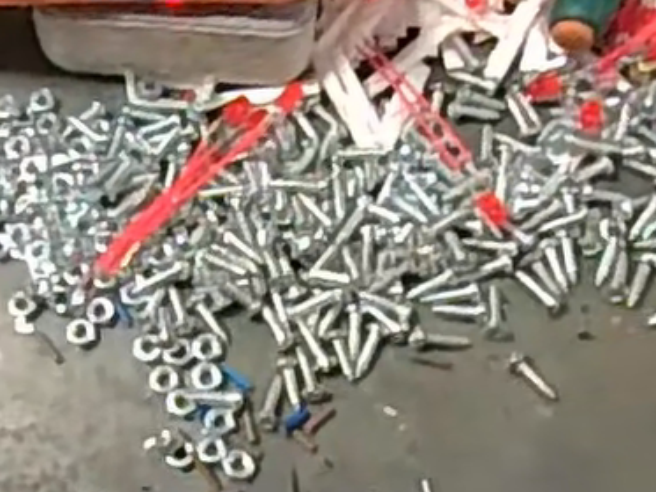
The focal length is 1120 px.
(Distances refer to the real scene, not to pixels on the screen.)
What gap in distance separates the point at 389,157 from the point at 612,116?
0.062m

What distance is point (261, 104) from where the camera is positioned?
30.3cm

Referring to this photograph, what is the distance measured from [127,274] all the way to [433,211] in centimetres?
8.0

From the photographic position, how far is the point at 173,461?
0.864ft

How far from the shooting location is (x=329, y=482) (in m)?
0.268

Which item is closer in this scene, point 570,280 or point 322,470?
point 322,470

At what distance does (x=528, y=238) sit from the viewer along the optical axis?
0.972 ft

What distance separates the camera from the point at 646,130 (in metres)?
0.316

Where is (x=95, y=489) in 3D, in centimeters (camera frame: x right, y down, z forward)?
(-5.5, 5.8, 26.1)

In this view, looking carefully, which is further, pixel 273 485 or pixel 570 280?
pixel 570 280

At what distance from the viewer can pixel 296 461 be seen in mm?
268

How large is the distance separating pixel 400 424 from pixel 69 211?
99 mm

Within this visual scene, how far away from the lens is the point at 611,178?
311 millimetres

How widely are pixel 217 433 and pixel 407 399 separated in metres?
0.047

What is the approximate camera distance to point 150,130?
0.298 m

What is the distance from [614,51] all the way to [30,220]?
167mm

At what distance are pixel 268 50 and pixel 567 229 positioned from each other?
0.293 feet

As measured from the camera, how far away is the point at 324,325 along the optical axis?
0.282m

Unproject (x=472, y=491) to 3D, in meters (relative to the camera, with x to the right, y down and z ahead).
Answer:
(0.033, 0.058, 0.272)

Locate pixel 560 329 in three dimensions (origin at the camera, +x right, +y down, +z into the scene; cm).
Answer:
(5.6, 2.1, 29.0)
